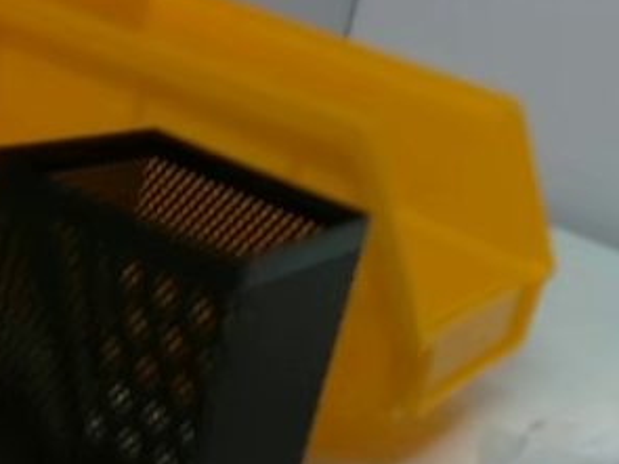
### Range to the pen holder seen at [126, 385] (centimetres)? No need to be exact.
about 30 cm

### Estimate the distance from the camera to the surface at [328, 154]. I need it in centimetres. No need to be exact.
about 40 cm

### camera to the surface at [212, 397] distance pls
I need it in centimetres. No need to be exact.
about 29 cm

